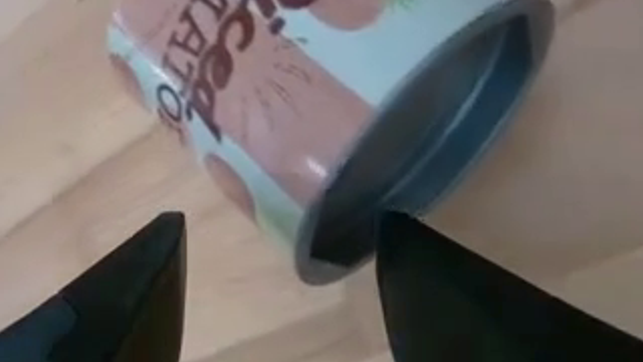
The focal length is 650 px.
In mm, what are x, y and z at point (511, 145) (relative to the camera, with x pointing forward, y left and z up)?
(145, -39, 8)

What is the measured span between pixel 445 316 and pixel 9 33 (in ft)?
0.60

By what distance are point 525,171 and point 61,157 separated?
0.432 ft

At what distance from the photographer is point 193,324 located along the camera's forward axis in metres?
0.17

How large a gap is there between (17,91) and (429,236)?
0.16 m

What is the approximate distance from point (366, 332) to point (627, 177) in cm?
6.3

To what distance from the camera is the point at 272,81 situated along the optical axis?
10.0cm

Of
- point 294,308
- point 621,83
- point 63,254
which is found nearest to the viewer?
point 621,83

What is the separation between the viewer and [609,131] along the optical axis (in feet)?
0.45

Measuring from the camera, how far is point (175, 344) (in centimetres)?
9.3

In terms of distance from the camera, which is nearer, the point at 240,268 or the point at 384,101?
the point at 384,101

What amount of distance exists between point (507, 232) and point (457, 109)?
1.12 inches

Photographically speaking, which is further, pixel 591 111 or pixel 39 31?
pixel 39 31

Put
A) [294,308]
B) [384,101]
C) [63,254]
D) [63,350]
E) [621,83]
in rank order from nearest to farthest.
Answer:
[63,350] < [384,101] < [621,83] < [294,308] < [63,254]

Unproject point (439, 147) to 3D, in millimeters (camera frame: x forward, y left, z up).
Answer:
(140, -24, 7)

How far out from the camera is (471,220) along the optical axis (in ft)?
0.48

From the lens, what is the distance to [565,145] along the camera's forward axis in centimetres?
14.1

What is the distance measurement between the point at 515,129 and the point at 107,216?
11.2 centimetres

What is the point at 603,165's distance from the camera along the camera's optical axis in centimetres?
13.8

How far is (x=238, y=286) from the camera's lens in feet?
0.55

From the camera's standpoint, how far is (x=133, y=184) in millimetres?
181

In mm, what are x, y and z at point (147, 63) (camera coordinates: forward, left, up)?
(113, 31, 21)

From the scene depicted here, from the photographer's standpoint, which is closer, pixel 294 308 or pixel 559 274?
pixel 559 274
